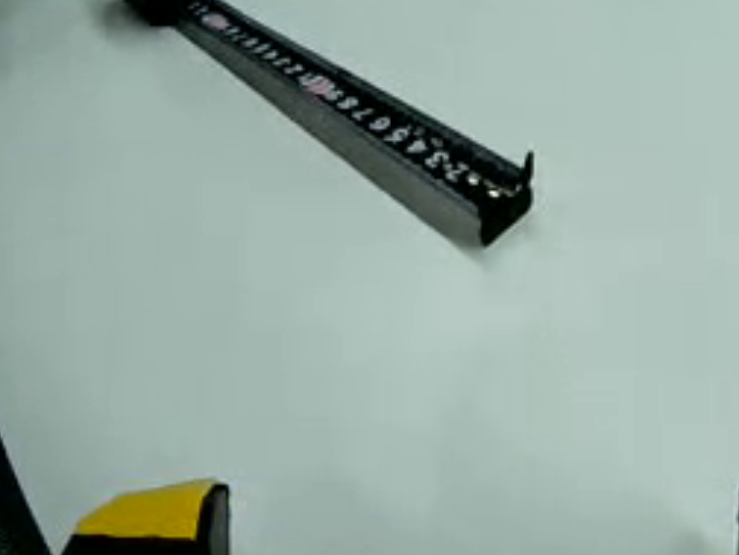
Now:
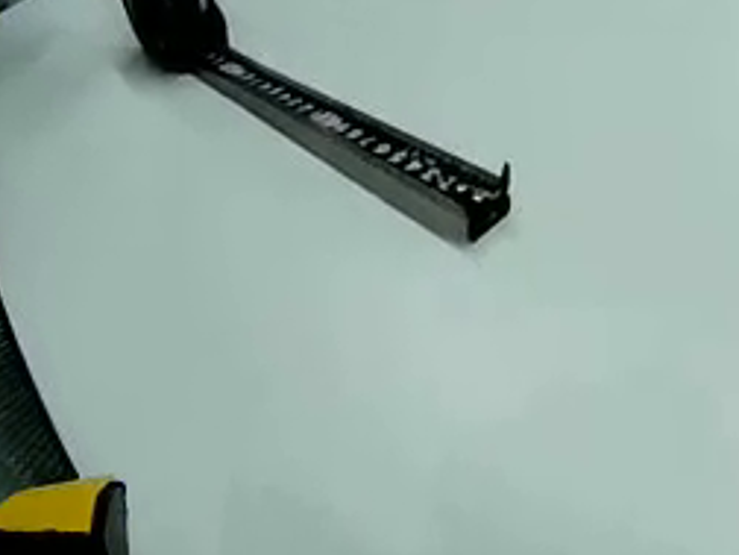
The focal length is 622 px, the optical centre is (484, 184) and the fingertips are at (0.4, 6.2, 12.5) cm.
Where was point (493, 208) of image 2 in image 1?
[511, 206]
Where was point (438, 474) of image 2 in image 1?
[432, 513]
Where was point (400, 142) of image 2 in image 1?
[402, 116]
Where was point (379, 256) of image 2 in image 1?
[380, 259]
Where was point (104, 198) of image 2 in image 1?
[69, 176]
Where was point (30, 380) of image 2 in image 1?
out of view
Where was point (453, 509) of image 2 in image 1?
[447, 554]
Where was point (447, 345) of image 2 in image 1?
[450, 377]
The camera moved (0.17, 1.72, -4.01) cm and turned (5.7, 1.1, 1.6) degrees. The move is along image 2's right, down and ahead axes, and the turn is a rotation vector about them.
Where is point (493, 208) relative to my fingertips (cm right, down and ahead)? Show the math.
Match in image 1: (511, 206)
Lens distortion: small
With the camera's turn undone = (511, 206) rotated by (-5.7, -1.1, -1.6) degrees = (501, 268)
Parallax in y = 268 - 208 = 60 px
Pixels from centre = 268 - 184 = 84 px
Depth = (focal length * move down - pixels from centre * move ahead) / parallax = (622 * 1.72 - 84 * (-4.01)) / 60 = (1069.84 - (-336.84)) / 60 = 1406.68 / 60 = 23.4 cm
Right of the camera = (x - centre x) * depth / focal length = (493 - 484) * 23.4 / 622 = 0.3 cm
Down from the camera = (y - centre y) * depth / focal length = (208 - 184) * 23.4 / 622 = 0.9 cm
From the fingertips = (right, down, depth) - fingertips = (0.3, 0.9, 23.4) - (0.4, 6.2, 12.5) = (-0.1, -5.3, 10.9) cm
Between the fingers? no
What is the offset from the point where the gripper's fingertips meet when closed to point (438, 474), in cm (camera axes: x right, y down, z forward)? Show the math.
Match in image 1: (432, 513)
Lens distortion: too large to triangulate
Depth by eye ~ 16.9 cm
Right of the camera ~ -1.4 cm
Down from the camera ~ 8.5 cm
From the fingertips = (right, down, depth) - fingertips = (-1.4, 8.5, 16.9) - (0.4, 6.2, 12.5) = (-1.8, 2.3, 4.4) cm
Between the fingers? no
